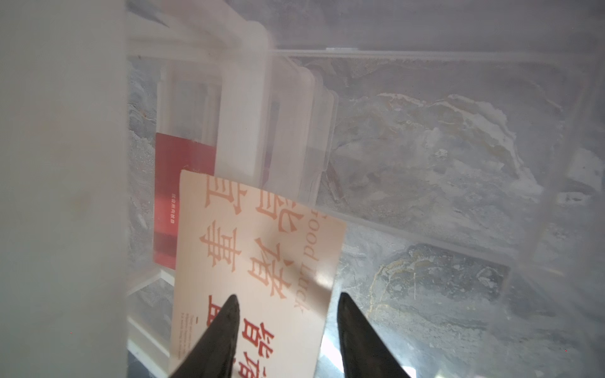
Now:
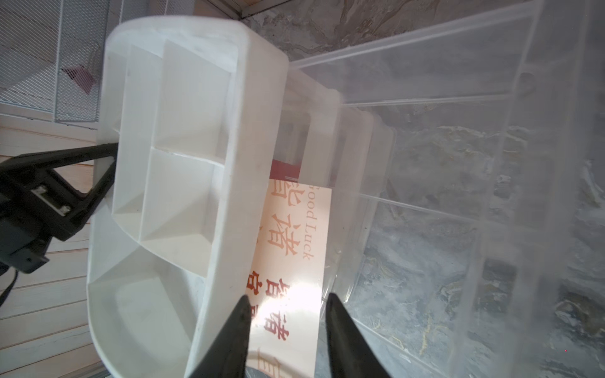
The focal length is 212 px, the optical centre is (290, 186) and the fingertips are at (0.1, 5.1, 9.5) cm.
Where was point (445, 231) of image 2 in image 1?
[386, 212]
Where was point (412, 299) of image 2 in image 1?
[355, 283]
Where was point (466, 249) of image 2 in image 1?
[405, 227]
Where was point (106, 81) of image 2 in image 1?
out of view
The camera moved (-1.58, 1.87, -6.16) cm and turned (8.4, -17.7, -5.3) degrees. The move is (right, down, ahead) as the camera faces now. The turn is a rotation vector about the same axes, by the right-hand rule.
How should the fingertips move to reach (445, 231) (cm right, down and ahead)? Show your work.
In image 1: (386, 212)
Lens distortion: small
Without the rotation = (386, 212) rotated by (-8.4, 17.7, 5.3) degrees = (482, 269)
Shift in y = 269 - 231 = 38 px
Pixels from centre = 269 - 186 = 83 px
Depth = (focal length * move down - pixels from centre * move ahead) / shift = (212 * 1.87 - 83 * (-6.16)) / 38 = (396.44 - (-511.28)) / 38 = 907.72 / 38 = 23.9 cm
Right of the camera: about 17.5 cm
Down from the camera: about 4.8 cm
Offset = (right, down, depth) - fingertips = (17.5, 4.8, 23.9) - (0.1, 5.1, 9.5) = (17.4, -0.3, 14.4) cm
Would closing now pinch that exact spot? no
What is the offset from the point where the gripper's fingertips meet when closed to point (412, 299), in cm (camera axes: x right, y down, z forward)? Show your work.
In image 1: (355, 283)
Lens distortion: small
Without the rotation = (355, 283) rotated by (-8.4, 17.7, 5.3) degrees = (434, 355)
Shift in y = 355 - 299 = 56 px
Pixels from centre = 355 - 186 = 169 px
Depth = (focal length * move down - pixels from centre * move ahead) / shift = (212 * 1.87 - 169 * (-6.16)) / 56 = (396.44 - (-1041.04)) / 56 = 1437.48 / 56 = 25.7 cm
Right of the camera: about 14.8 cm
Down from the camera: about 12.8 cm
Offset = (right, down, depth) - fingertips = (14.8, 12.8, 25.7) - (0.1, 5.1, 9.5) = (14.7, 7.7, 16.2) cm
Would closing now pinch that exact spot? no
